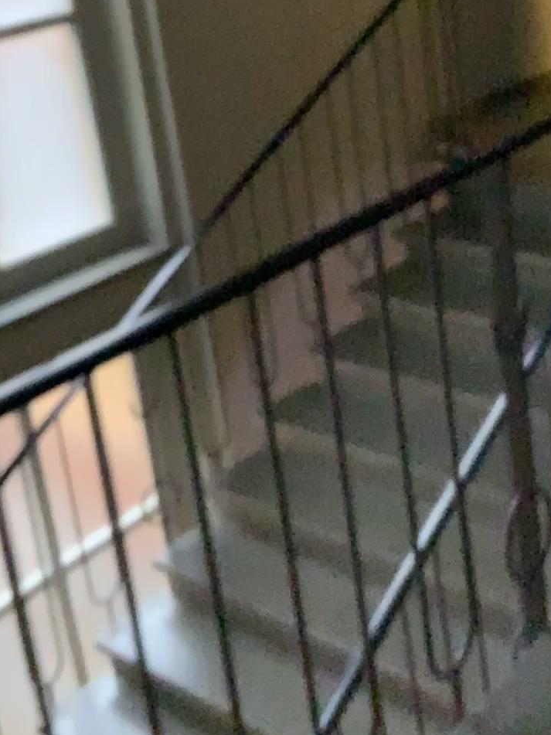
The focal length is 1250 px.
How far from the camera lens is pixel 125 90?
4.84m

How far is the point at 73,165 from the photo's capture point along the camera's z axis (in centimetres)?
489

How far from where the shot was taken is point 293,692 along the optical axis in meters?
4.14

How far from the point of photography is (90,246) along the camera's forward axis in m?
4.94

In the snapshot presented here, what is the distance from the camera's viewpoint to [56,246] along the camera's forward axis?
4835mm

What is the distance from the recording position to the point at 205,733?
13.8 feet

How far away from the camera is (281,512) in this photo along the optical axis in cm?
338
